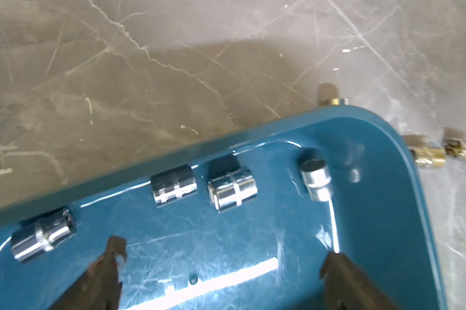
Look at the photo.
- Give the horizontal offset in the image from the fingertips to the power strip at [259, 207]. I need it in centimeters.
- I can't spot any power strip.
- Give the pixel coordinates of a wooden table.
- I can't see the wooden table here.
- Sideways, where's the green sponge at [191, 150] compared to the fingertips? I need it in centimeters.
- I don't see a green sponge.
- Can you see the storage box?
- yes
